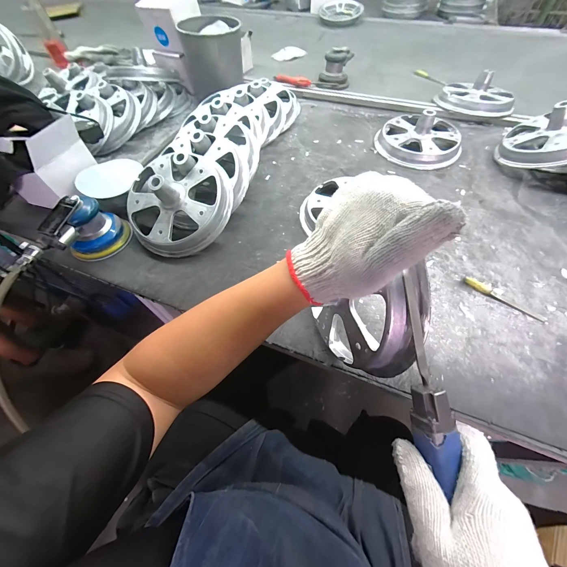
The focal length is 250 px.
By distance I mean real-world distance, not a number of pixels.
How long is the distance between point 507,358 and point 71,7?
2.116 m

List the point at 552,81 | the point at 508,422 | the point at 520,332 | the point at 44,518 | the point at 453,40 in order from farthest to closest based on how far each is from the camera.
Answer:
the point at 453,40
the point at 552,81
the point at 520,332
the point at 508,422
the point at 44,518

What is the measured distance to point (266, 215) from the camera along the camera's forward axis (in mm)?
538

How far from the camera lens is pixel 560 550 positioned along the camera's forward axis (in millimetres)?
337

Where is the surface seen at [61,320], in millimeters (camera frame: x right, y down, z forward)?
(-1001, 168, 1131)

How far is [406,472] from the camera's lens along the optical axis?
7.98 inches

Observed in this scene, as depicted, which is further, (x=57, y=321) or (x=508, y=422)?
(x=57, y=321)

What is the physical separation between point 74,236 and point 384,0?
1616 millimetres

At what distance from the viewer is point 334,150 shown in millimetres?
654

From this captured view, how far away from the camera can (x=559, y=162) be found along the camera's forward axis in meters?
0.513

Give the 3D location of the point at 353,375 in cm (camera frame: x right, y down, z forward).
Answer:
(10.2, 13.3, 36.5)

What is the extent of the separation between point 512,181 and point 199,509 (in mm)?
820

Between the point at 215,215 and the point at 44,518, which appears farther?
the point at 215,215

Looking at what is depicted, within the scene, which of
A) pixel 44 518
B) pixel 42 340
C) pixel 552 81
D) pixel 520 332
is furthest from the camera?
pixel 42 340

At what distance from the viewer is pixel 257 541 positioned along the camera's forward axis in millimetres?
246

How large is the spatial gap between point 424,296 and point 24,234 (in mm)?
789

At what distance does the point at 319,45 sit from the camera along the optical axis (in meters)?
1.065

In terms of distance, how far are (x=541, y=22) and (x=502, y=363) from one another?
1.817 m

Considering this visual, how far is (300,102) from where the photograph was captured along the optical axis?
2.568 feet

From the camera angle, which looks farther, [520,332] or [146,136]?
[146,136]

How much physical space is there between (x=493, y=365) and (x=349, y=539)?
312mm

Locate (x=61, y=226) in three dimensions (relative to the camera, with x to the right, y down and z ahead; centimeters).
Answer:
(-36.6, -9.4, 41.3)

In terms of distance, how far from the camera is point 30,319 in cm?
101.7
